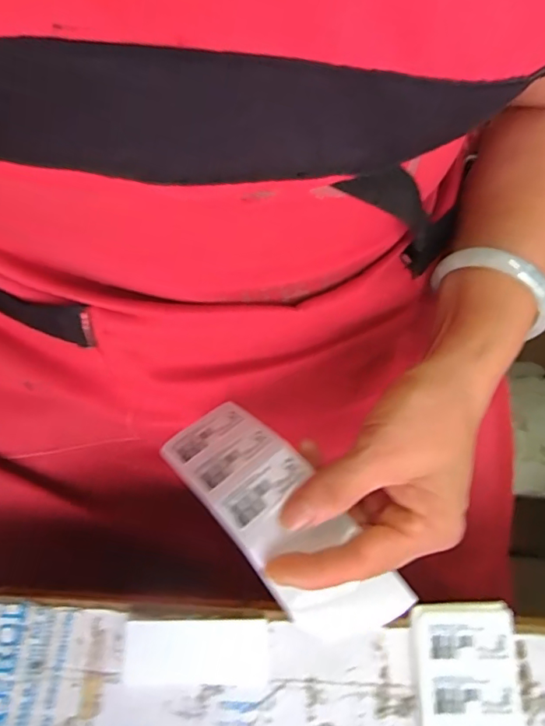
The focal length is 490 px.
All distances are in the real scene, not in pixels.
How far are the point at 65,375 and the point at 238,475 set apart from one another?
0.423 feet

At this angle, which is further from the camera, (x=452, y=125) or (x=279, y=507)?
(x=279, y=507)

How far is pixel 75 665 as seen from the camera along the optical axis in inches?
10.95

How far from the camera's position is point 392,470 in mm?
228

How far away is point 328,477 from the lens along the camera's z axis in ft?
0.77

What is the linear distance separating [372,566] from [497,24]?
22.1 cm

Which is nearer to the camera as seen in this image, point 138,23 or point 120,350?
point 138,23

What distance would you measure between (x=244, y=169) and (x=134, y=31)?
2.22 inches

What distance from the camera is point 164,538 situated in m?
0.34

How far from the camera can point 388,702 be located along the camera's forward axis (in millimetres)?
277

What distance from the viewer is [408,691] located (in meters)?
0.28

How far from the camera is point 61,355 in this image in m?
0.29

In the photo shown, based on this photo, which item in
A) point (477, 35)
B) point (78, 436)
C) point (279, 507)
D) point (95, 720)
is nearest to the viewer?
point (477, 35)

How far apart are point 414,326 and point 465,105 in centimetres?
15.4

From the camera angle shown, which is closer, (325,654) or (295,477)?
(295,477)

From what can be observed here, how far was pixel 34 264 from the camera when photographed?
25.3cm

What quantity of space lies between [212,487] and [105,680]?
0.13 metres

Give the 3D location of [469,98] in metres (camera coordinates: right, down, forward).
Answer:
(0.083, -0.112, 0.206)

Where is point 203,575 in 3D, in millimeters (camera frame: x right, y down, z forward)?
(-45, 138, 323)

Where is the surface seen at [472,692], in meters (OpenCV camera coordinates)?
(0.108, 0.177, 0.269)

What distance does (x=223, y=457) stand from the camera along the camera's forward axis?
26.7 centimetres

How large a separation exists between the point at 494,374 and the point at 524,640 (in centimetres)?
15.9

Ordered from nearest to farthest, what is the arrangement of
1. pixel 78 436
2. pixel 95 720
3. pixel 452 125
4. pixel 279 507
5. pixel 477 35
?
pixel 477 35 < pixel 452 125 < pixel 279 507 < pixel 95 720 < pixel 78 436
